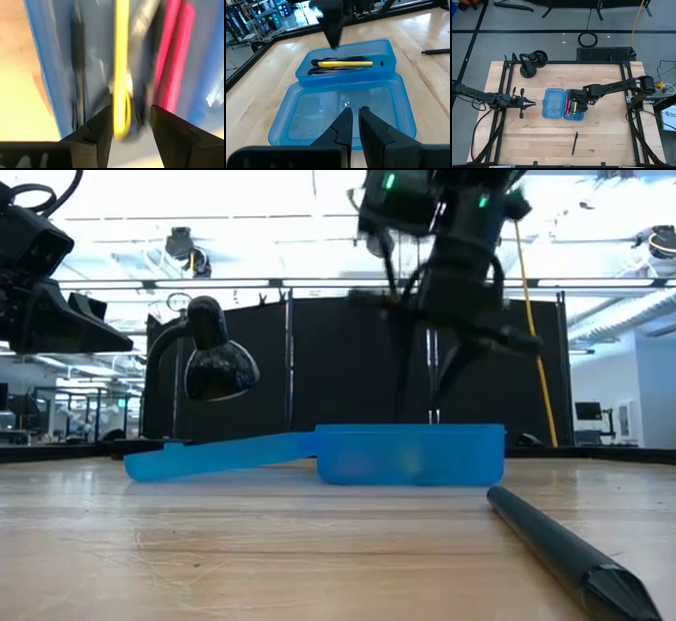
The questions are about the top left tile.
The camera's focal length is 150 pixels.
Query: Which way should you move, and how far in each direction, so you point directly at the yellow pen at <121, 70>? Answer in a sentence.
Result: The horizontal and vertical correction to target the yellow pen at <121, 70> is 0.6 cm to the left and 2.2 cm up.
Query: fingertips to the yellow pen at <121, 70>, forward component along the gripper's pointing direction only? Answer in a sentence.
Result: Measured along the approach axis, the fingertips are short of the yellow pen at <121, 70> by 2.7 cm.
